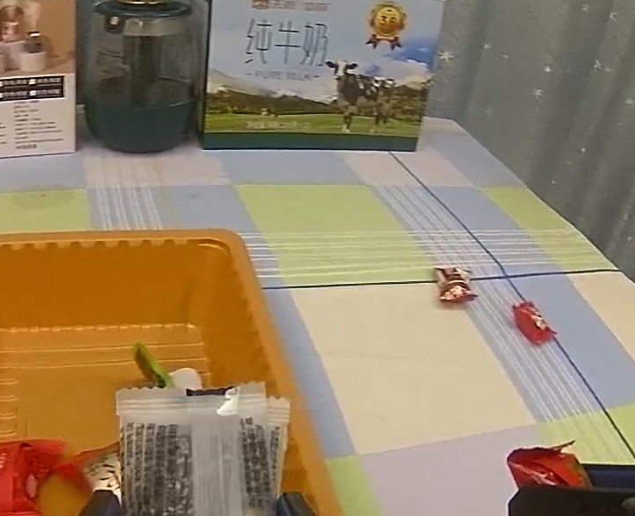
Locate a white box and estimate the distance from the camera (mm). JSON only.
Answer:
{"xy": [11, 68], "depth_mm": 603}

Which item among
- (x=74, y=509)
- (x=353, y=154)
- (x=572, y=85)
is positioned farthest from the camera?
(x=572, y=85)

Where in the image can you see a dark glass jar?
(142, 75)

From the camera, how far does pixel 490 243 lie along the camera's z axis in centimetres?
66.0

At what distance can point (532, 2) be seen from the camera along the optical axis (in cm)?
97.5

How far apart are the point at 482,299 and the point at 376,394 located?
0.176 m

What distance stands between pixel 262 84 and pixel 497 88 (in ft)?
1.671

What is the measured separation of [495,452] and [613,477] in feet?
0.785

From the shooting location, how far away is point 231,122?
28.41 inches

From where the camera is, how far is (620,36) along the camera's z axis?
1120 mm

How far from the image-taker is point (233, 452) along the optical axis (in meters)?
0.155

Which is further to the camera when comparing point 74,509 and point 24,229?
point 24,229

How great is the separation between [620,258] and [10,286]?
4.250ft

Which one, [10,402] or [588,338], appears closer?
[10,402]

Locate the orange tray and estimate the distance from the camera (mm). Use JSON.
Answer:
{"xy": [78, 249], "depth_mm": 426}

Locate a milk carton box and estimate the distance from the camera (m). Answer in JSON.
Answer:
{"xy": [317, 54], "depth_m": 0.718}

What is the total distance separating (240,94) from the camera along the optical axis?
0.711 metres

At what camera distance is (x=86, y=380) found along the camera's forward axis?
1.326 feet

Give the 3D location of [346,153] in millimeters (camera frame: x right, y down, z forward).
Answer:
(37, -125, 780)

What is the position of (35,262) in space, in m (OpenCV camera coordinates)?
(-0.190, 0.000, 0.418)

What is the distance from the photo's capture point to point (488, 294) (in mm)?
581
